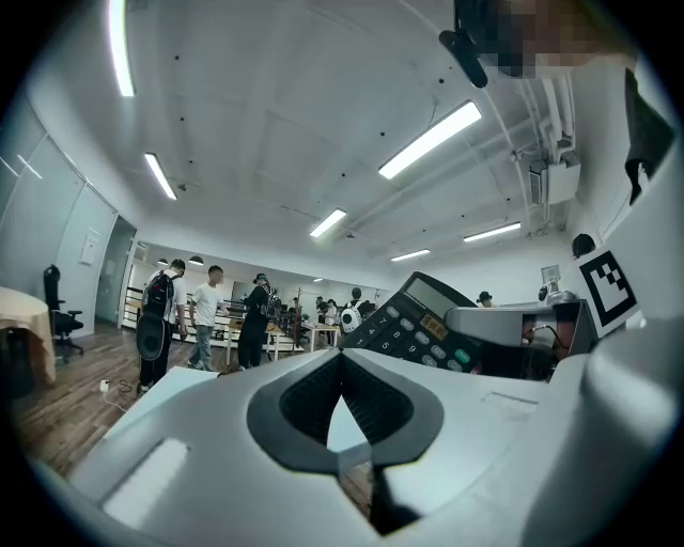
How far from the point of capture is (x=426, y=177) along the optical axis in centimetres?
232.9

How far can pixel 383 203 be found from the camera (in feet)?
10.098

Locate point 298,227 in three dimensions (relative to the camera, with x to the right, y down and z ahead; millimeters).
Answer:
(-1178, -1242, 4452)

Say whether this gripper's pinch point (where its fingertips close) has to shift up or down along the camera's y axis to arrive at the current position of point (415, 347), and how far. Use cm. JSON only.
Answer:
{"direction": "down", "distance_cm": 3.4}

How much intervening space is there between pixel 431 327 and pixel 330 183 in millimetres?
3209

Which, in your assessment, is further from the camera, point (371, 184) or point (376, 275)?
point (376, 275)

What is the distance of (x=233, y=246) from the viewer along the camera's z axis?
11.384ft

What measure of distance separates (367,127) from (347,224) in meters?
2.515

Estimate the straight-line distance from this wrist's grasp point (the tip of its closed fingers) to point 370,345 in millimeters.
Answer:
78

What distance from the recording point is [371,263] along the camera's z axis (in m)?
5.673

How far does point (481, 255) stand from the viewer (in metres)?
3.606

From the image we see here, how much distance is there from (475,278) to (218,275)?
583.2 cm

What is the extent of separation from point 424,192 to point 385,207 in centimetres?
85.6

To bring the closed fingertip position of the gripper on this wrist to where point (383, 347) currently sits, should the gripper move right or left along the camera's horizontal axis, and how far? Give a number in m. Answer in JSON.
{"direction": "right", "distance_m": 0.041}

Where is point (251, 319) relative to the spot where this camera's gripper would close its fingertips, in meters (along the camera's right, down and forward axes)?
(-1.428, 0.750, 2.239)

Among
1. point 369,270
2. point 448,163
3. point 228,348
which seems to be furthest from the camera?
point 369,270

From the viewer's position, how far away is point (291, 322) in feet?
16.883

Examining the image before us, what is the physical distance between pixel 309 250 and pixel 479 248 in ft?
15.920

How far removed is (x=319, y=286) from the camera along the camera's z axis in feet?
22.496

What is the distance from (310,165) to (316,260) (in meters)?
2.642

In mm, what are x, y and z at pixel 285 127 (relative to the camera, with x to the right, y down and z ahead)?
(-771, -2045, 1794)

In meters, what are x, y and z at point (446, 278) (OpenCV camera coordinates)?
(3.216, 0.244, 4.361)

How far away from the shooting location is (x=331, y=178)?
9.049 feet

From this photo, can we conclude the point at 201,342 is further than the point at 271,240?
No

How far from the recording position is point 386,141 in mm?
1908

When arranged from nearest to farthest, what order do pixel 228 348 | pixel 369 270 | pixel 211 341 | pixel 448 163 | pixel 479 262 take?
pixel 448 163 < pixel 228 348 < pixel 211 341 < pixel 479 262 < pixel 369 270

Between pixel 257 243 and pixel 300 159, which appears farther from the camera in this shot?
pixel 257 243
